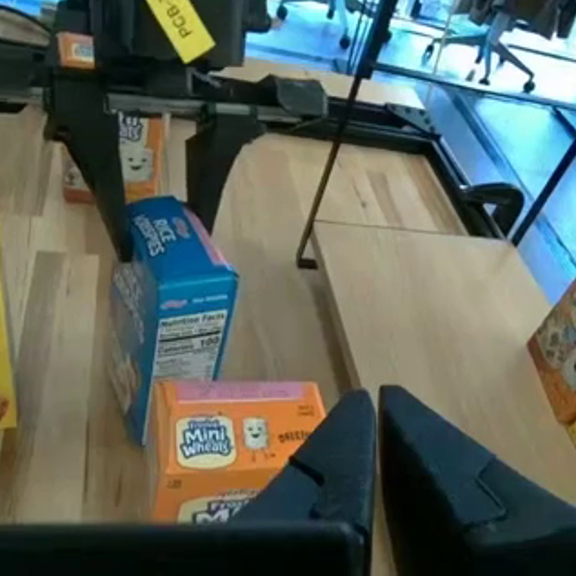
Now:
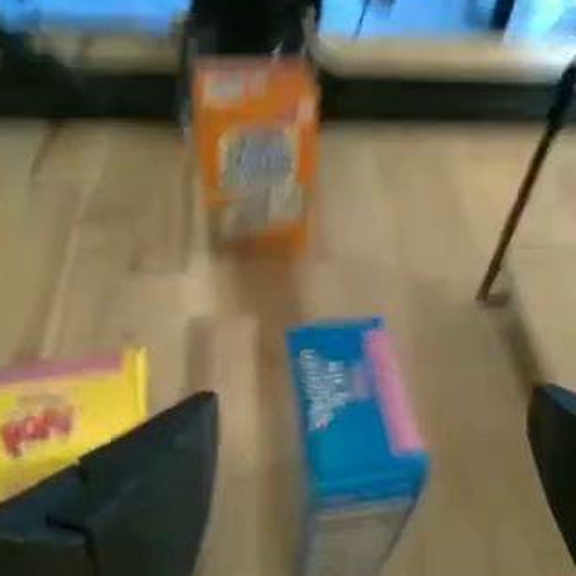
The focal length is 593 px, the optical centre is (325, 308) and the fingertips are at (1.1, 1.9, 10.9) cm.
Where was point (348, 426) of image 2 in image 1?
[176, 252]
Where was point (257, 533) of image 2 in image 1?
[90, 409]
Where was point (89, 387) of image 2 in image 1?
out of view
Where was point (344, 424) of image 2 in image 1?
[173, 252]
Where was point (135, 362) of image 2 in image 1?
out of view
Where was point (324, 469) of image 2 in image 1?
[162, 274]
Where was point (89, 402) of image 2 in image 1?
out of view
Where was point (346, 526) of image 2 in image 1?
[180, 345]
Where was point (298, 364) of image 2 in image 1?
[134, 224]
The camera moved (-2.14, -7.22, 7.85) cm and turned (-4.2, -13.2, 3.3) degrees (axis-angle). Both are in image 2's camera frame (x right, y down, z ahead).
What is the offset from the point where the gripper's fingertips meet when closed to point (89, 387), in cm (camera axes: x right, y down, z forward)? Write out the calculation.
Match in image 1: out of view, so can't triangulate
Estimated depth ≈ 21.0 cm
Right of the camera = (x − centre x) × depth / focal length = (89 − 325) × 21.0 / 593 = -8.4 cm
Down from the camera = (y − centre y) × depth / focal length = (387 − 308) × 21.0 / 593 = 2.8 cm
From the fingertips = (right, down, depth) − fingertips = (-8.4, 2.8, 21.0) − (1.1, 1.9, 10.9) = (-9.5, 0.9, 10.1) cm
If I closed now, would that point be between the fingertips? no
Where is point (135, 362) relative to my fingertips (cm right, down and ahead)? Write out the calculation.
Match in image 1: out of view, so can't triangulate
Estimated depth ≈ 22.3 cm
Right of the camera = (x − centre x) × depth / focal length = (135 − 325) × 22.3 / 593 = -7.1 cm
Down from the camera = (y − centre y) × depth / focal length = (362 − 308) × 22.3 / 593 = 2.0 cm
From the fingertips = (right, down, depth) − fingertips = (-7.1, 2.0, 22.3) − (1.1, 1.9, 10.9) = (-8.2, 0.1, 11.4) cm
If I closed now, would that point be between the fingertips? no
